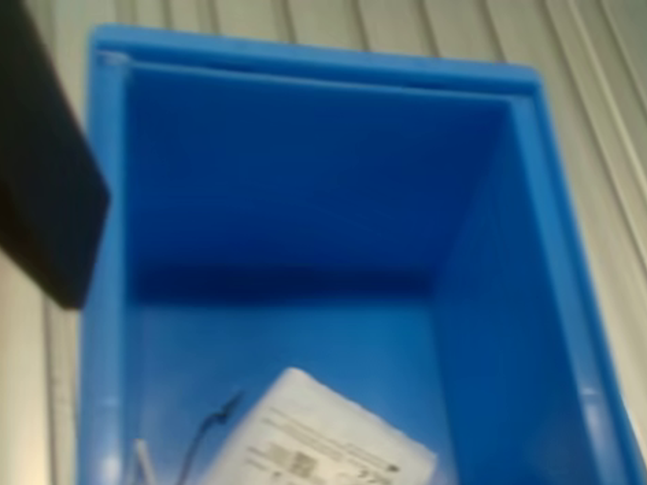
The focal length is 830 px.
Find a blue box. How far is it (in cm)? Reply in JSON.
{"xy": [539, 343], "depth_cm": 27.4}
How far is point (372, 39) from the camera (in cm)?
46.3
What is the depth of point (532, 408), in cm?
27.9
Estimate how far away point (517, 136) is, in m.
0.291
